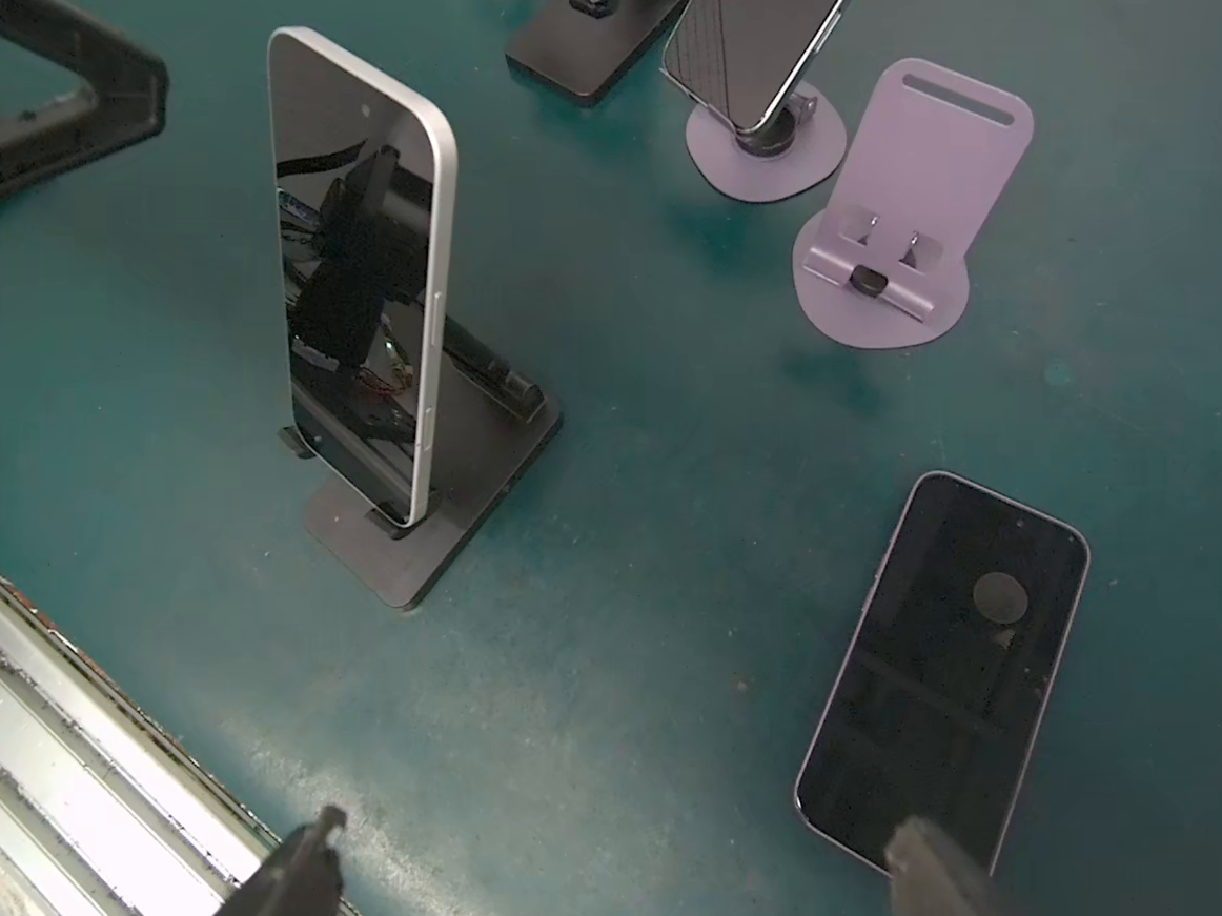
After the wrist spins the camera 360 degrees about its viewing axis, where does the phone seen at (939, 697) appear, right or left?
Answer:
Right.
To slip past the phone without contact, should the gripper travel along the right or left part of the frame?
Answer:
Left.
